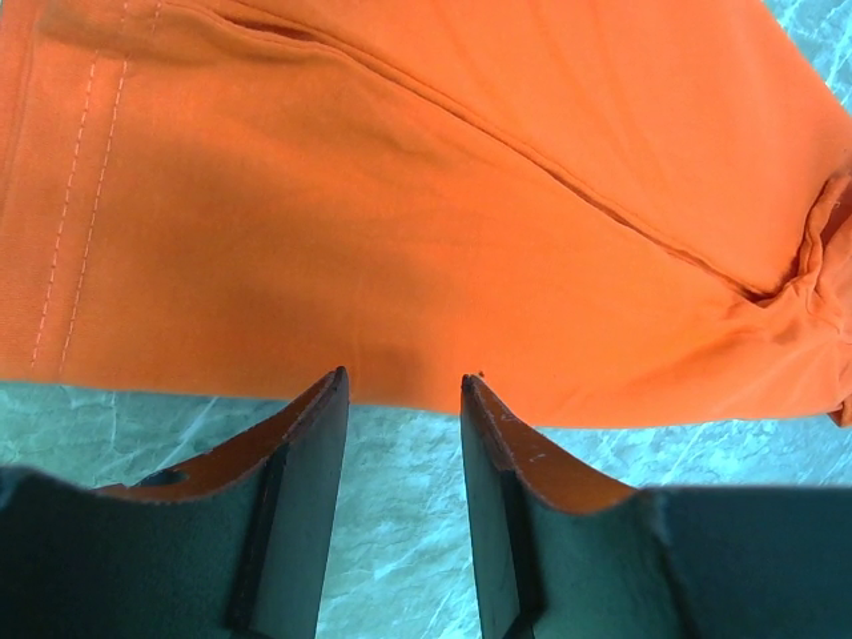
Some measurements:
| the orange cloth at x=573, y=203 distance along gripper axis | 9.4 centimetres |
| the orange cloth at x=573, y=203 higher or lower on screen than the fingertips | higher |
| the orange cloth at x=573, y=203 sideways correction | 6.6 centimetres to the right |
